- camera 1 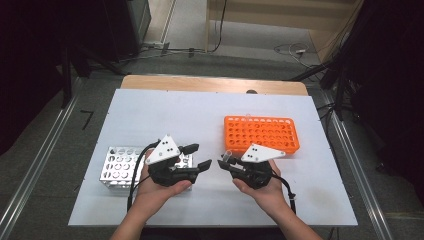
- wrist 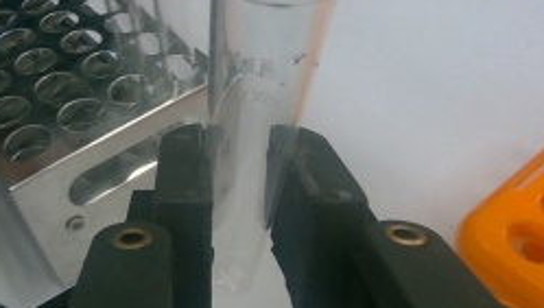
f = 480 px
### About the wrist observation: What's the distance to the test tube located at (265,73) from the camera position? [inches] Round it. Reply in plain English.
Estimated at 3 inches.

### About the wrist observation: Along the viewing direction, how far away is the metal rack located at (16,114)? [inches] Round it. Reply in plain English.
I'd estimate 7 inches.

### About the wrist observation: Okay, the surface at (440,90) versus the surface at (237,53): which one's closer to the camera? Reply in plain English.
The nearer one is the surface at (237,53).

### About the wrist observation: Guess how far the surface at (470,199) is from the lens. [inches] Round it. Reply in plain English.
10 inches.

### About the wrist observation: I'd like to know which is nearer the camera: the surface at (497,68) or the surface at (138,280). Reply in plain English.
The nearer one is the surface at (138,280).

